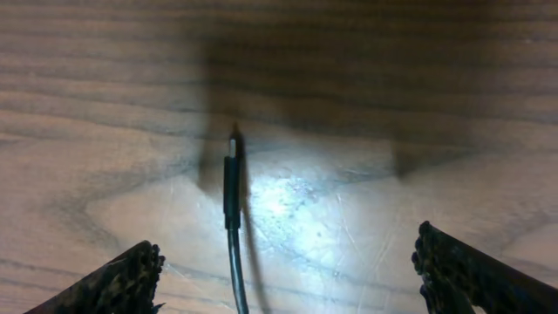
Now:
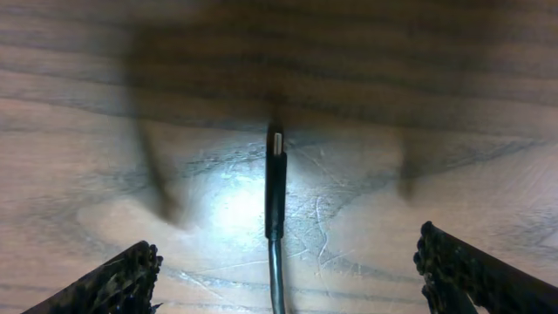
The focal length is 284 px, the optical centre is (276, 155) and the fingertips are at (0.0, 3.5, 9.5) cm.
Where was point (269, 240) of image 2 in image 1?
[228, 230]
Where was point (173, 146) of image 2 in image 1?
[157, 151]
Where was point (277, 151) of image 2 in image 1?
[231, 155]
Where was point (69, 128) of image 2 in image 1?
[83, 136]
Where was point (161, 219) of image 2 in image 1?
[150, 213]
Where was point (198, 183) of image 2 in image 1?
[177, 183]
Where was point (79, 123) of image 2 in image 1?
[90, 132]
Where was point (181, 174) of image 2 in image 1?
[164, 174]
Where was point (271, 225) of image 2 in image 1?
[228, 216]
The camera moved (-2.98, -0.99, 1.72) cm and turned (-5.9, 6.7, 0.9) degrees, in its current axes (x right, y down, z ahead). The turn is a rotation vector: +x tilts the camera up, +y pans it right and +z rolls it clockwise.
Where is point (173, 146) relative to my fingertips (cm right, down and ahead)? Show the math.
Match in image 1: (157, 151)
Lens distortion: small
Without the rotation = (157, 151) rotated by (5.9, -6.7, -0.9) degrees = (114, 123)
Shift in x = 114 - 173 = -59 px
Pixels from centre = 114 - 276 = -162 px
Depth = (focal length * move right - pixels from centre * move ahead) / shift = (284 * (-2.98) - (-162) * 1.72) / (-59) = (-846.32 - (-278.64)) / (-59) = -567.68 / (-59) = 9.6 cm
Right of the camera = (x - centre x) * depth / focal length = (173 - 276) * 9.6 / 284 = -3.5 cm
Down from the camera = (y - centre y) * depth / focal length = (146 - 155) * 9.6 / 284 = -0.3 cm
Offset = (right, down, depth) - fingertips = (-3.5, -0.3, 9.6) - (0.0, 3.5, 9.5) = (-3.5, -3.8, 0.1) cm
Would closing now pinch that exact spot? no
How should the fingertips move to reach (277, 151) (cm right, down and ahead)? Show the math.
Match in image 1: (231, 155)
Lens distortion: small
Without the rotation = (231, 155) rotated by (5.9, -6.7, -0.9) degrees = (196, 126)
Shift in x = 196 - 277 = -81 px
Pixels from centre = 196 - 276 = -80 px
Depth = (focal length * move right - pixels from centre * move ahead) / shift = (284 * (-2.98) - (-80) * 1.72) / (-81) = (-846.32 - (-137.6)) / (-81) = -708.72 / (-81) = 8.7 cm
Right of the camera = (x - centre x) * depth / focal length = (277 - 276) * 8.7 / 284 = 0.0 cm
Down from the camera = (y - centre y) * depth / focal length = (151 - 155) * 8.7 / 284 = -0.1 cm
Offset = (right, down, depth) - fingertips = (0.0, -0.1, 8.7) - (0.0, 3.5, 9.5) = (0.0, -3.6, -0.8) cm
Would closing now pinch that exact spot? no
